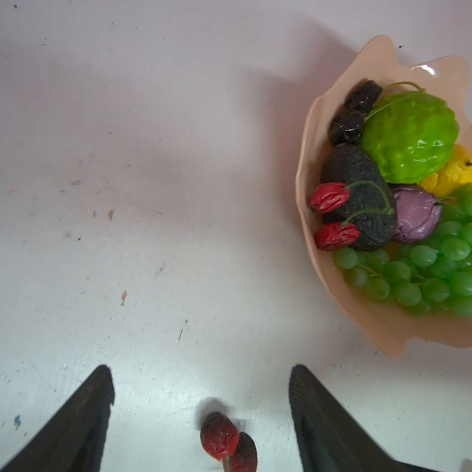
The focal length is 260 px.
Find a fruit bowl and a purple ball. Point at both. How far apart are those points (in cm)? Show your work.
Fruit bowl: pixel (388, 325), depth ≈ 22.7 cm
Purple ball: pixel (417, 210), depth ≈ 23.5 cm
Offset in the image plane ≈ 9.8 cm
Depth offset = 23.5 − 22.7 = 0.8 cm
Distance = √(offset in the image plane² + depth offset²) = √(9.8² + 0.8²) = 9.8 cm
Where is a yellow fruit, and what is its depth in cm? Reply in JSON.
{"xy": [459, 174], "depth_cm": 23.3}
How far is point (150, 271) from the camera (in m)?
0.221
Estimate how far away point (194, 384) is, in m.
0.227
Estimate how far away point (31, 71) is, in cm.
20.3
